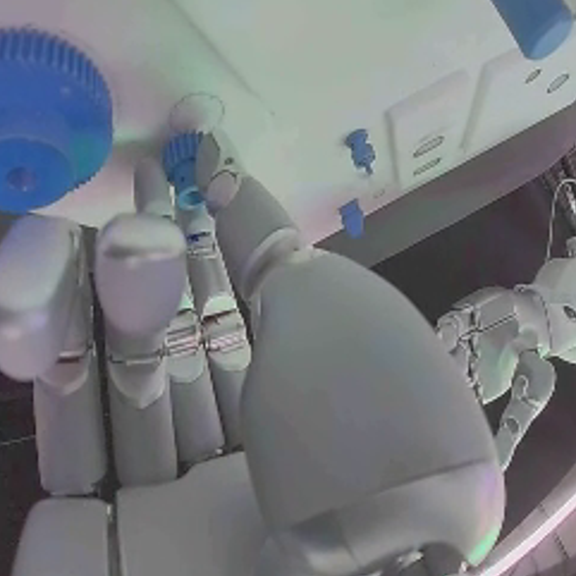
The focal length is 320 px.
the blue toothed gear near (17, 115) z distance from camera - 6.3 cm
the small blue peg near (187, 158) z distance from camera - 11.8 cm
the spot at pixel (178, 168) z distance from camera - 11.9 cm
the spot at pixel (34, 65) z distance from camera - 5.9 cm
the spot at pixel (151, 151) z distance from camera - 12.6 cm
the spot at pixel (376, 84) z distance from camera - 13.7 cm
